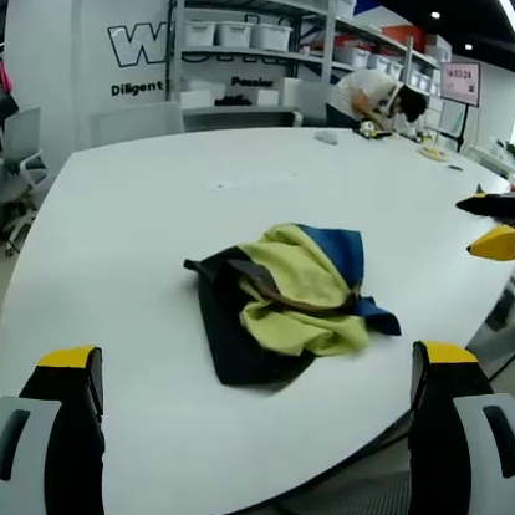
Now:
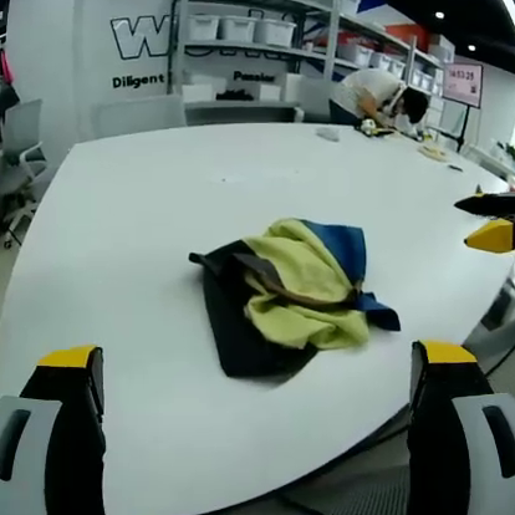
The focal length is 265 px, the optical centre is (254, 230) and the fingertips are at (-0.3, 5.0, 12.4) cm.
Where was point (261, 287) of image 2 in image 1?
[257, 294]
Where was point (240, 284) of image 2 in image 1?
[235, 290]
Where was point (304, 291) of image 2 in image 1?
[300, 297]
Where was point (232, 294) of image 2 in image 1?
[227, 302]
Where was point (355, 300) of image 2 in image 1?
[353, 305]
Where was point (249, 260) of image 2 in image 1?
[244, 266]
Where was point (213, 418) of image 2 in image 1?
[208, 425]
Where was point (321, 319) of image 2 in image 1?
[318, 325]
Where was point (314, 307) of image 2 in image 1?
[311, 313]
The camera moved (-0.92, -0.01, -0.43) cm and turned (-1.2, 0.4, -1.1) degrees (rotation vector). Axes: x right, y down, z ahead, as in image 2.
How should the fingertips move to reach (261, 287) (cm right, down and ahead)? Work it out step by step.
Match in image 1: (257, 294)
Lens distortion: small
With the camera's turn undone = (257, 294) rotated by (1.2, -0.4, 1.1) degrees = (254, 288)
Disparity in x = 254 − 261 = -7 px, too small to triangulate
Estimated depth ≈ 31.4 cm
Right of the camera ≈ 0.9 cm
Down from the camera ≈ 7.0 cm
From the fingertips = (right, down, depth) − fingertips = (0.9, 7.0, 31.4) − (-0.3, 5.0, 12.4) = (1.2, 2.0, 19.0) cm
If I closed now, would that point be between the fingertips? no
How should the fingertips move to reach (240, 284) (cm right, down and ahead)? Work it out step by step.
Match in image 1: (235, 290)
Lens distortion: small
With the camera's turn undone = (235, 290) rotated by (1.2, -0.4, 1.1) degrees = (232, 284)
Disparity in x = 232 − 240 = -8 px, too small to triangulate
Estimated depth ≈ 33.2 cm
Right of the camera = (x − centre x) × depth ÷ focal length = (240 − 254) × 33.2 ÷ 265 = -1.8 cm
Down from the camera = (y − centre y) × depth ÷ focal length = (284 − 230) × 33.2 ÷ 265 = 6.8 cm
From the fingertips = (right, down, depth) − fingertips = (-1.8, 6.8, 33.2) − (-0.3, 5.0, 12.4) = (-1.5, 1.8, 20.8) cm
If I closed now, would that point be between the fingertips? no
